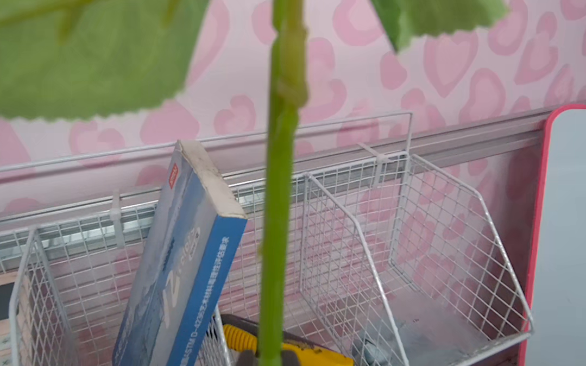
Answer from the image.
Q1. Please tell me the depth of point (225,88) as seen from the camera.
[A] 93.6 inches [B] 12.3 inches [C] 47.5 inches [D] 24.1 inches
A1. [B]

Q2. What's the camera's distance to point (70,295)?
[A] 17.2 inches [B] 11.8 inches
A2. [B]

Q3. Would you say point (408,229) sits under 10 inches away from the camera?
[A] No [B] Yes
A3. [A]

